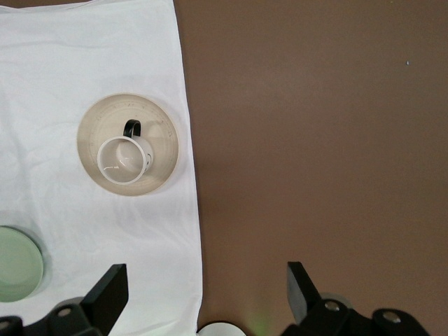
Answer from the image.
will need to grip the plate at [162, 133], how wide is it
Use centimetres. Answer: 22.3 centimetres.
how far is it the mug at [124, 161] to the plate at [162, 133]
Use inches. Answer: 4.0 inches.
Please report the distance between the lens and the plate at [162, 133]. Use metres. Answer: 0.599 metres.
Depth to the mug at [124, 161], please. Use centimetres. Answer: 59.8 centimetres.
